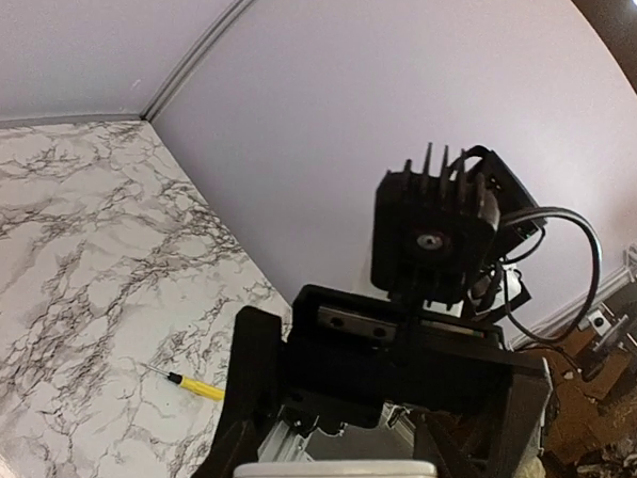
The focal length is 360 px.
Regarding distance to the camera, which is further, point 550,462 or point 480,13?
point 550,462

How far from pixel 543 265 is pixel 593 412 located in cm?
235.0

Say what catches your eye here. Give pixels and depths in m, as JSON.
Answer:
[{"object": "screwdriver", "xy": [196, 385], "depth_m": 0.495}]

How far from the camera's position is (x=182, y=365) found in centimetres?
51.6

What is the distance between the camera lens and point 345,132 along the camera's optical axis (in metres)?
0.742

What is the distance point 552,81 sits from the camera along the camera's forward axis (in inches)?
22.95

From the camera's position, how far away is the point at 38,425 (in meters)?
0.291

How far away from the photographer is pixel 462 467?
62 mm

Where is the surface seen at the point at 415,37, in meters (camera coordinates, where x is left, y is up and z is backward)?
(-0.196, 0.415, -0.647)

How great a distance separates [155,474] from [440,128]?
0.767m

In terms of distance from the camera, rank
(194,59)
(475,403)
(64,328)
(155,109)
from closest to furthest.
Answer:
1. (475,403)
2. (64,328)
3. (194,59)
4. (155,109)

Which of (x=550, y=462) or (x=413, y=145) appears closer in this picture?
(x=413, y=145)

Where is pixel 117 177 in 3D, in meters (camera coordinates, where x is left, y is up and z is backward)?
(0.402, 0.124, -0.641)

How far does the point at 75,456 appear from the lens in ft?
0.994

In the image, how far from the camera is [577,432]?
200.4 cm

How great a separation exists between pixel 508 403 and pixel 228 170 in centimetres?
81.2

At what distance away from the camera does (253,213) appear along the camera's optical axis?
84.9 centimetres

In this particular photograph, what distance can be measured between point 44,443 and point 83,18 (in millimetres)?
638
